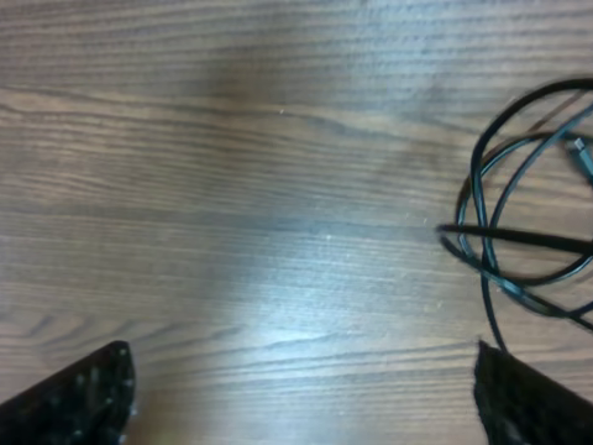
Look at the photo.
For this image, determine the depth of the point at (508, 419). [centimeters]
The camera is 7.9 centimeters from the point at (508, 419).
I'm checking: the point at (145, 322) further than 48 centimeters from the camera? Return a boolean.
False
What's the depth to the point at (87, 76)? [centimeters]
Somewhere near 23.7 centimeters.
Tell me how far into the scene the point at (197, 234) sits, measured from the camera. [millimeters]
Around 274 millimeters.
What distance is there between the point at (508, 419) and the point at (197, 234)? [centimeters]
Looks like 22.6 centimeters.
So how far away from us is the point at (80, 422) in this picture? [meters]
Estimated at 0.076 meters.
